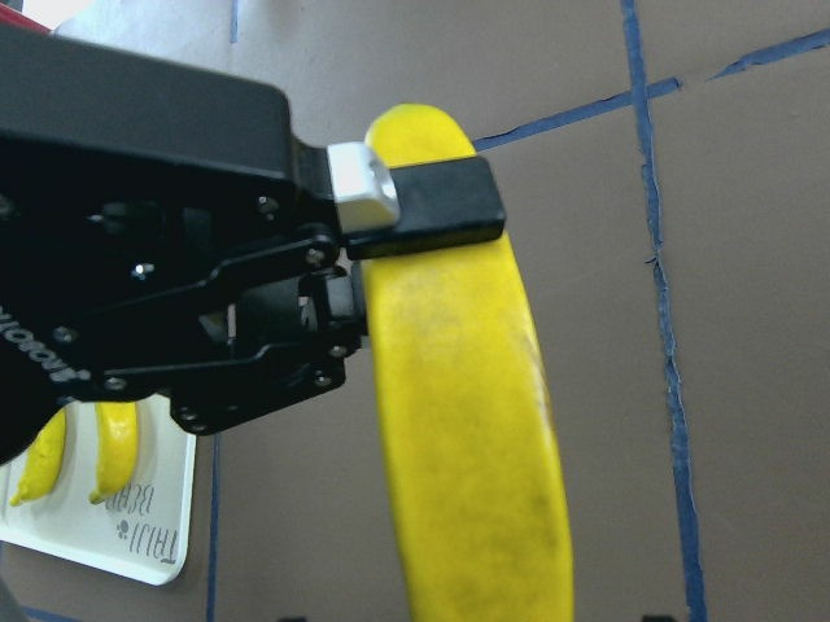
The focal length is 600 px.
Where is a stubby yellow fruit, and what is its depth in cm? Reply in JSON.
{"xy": [117, 415], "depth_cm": 60.4}
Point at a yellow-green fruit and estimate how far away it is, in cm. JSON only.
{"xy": [44, 459], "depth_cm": 66.9}
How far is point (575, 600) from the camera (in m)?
0.36
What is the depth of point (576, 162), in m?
0.40
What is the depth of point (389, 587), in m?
0.43
